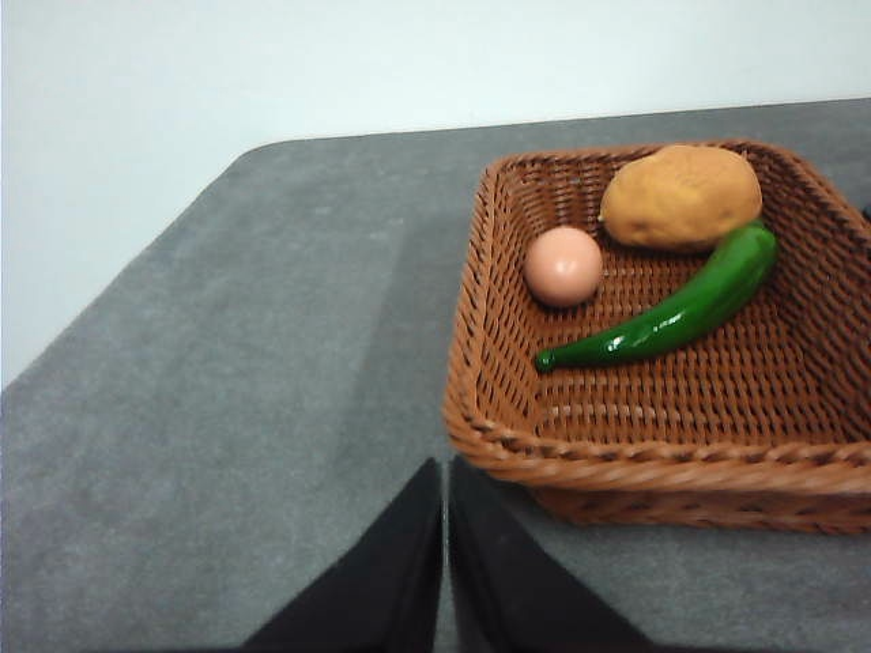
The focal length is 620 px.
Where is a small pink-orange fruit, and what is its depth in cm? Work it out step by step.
Location: (564, 265)
Edges: (563, 226), (563, 308)
Size in the image = 308 - 226 = 82 px
True size: about 4.8 cm
Distance from the camera = focal length * true size / size in the image = 620 * 4.8 / 82 = 36.3 cm
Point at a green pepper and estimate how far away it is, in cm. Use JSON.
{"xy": [674, 306], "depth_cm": 30.5}
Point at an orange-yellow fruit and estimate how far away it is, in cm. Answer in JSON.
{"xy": [681, 196], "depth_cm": 35.5}
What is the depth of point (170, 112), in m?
0.700
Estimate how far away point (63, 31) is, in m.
0.651
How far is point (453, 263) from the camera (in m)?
0.440
